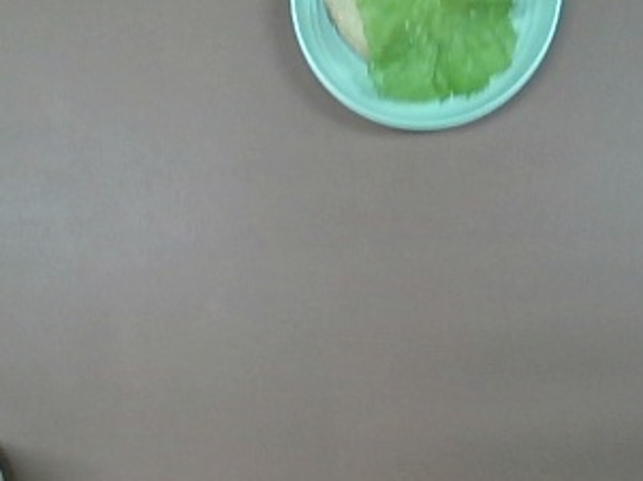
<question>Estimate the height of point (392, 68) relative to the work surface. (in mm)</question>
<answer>21 millimeters</answer>
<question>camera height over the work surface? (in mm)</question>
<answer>662 millimeters</answer>
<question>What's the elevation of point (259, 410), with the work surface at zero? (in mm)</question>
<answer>0 millimeters</answer>
